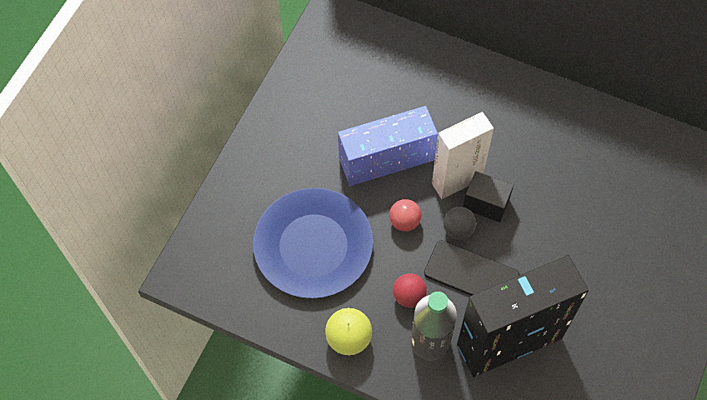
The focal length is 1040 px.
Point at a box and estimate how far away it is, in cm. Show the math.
Position in the image: (488, 196)
Opposite edges: (468, 189), (507, 203)
Size in pixels = √((507 - 468)² + (203 - 189)²) = 41 px
Physical size ≈ 7.1 cm
Distance = focal length × physical size / size in pixels = 1040 × 7.1 / 41 = 180.1 cm
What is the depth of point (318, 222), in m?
1.82
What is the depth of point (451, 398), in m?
1.69
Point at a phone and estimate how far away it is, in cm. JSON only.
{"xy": [465, 269], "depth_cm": 177.8}
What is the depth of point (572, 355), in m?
1.72
